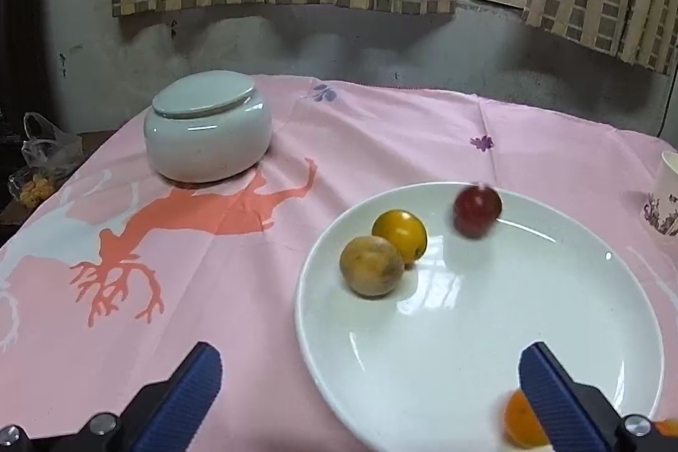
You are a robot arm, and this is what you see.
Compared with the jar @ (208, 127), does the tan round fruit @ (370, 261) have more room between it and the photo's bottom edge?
No
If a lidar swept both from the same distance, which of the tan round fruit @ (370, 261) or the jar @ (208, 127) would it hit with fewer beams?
The tan round fruit
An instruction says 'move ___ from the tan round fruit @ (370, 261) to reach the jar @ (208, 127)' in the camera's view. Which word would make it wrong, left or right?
Right
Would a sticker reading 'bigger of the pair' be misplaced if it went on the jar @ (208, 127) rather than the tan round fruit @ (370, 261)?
No
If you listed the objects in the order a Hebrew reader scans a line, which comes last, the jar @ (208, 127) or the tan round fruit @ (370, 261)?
The jar
